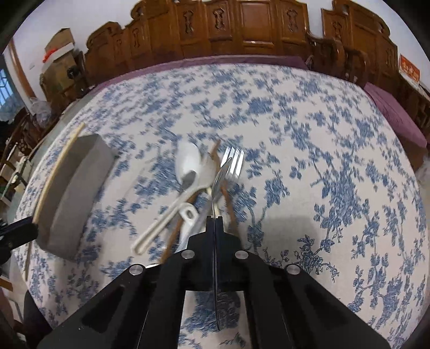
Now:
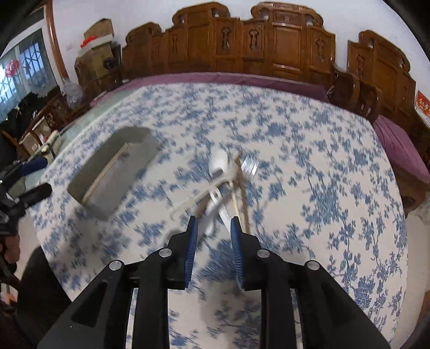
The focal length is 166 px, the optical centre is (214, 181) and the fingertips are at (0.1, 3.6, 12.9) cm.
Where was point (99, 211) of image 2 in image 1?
[60, 252]
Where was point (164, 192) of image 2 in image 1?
[125, 216]
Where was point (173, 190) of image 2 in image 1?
[135, 211]
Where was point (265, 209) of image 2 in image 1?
[264, 221]
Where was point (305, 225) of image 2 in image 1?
[322, 233]
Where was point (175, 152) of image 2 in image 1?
[135, 157]
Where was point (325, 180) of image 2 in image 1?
[335, 163]
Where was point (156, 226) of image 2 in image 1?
[122, 264]
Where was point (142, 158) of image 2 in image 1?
[97, 173]
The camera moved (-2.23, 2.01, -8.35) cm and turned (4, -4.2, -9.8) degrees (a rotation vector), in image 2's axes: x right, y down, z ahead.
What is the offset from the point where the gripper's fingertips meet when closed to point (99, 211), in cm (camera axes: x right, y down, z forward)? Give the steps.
Match in image 1: (60, 252)
Lens distortion: too large to triangulate
Depth ≈ 23.1 cm
Right of the camera ≈ -19.7 cm
Down from the camera ≈ 5.3 cm
Offset = (right, down, depth) - fingertips = (-19.7, 5.3, 23.1) - (0.1, 3.6, 12.9) = (-19.8, 1.7, 10.2) cm
Between the fingers? no
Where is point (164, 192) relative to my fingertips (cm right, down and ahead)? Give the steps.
Match in image 1: (125, 216)
Lens distortion: too large to triangulate
Depth ≈ 27.7 cm
Right of the camera ≈ -8.5 cm
Down from the camera ≈ 2.0 cm
Offset = (right, down, depth) - fingertips = (-8.5, 2.0, 27.7) - (0.1, 3.6, 12.9) = (-8.6, -1.6, 14.8) cm
Between the fingers? no
